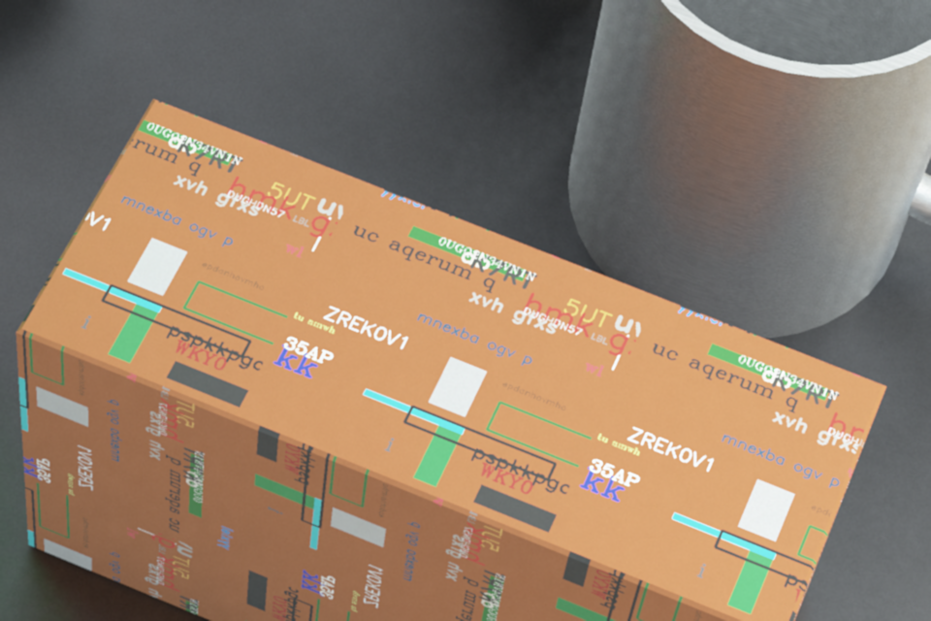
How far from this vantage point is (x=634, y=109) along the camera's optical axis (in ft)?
2.22

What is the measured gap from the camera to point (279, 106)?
74.6 centimetres

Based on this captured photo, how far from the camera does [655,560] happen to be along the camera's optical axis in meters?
0.59

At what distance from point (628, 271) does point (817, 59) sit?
0.07 m

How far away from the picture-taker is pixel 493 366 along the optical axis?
0.61 metres

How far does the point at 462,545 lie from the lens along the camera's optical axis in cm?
60.4

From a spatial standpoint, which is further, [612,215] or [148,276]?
[612,215]

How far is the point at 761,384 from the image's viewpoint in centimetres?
61.3

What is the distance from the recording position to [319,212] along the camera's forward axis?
2.053 ft

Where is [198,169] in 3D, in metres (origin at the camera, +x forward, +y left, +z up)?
(0.628, 0.053, 0.028)

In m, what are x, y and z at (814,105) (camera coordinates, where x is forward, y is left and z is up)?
(0.647, -0.071, 0.042)

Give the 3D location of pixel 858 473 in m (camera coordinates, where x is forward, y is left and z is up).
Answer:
(0.707, -0.087, -0.036)

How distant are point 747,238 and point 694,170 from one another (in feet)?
0.08

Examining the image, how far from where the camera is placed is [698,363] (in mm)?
615

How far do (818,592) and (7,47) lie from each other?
0.752 ft

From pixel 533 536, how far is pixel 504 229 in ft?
0.51

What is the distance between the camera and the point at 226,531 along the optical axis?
0.64 m

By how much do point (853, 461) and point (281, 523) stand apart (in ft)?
0.37

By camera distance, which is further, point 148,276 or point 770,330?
point 770,330

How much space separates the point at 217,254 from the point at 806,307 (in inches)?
6.24
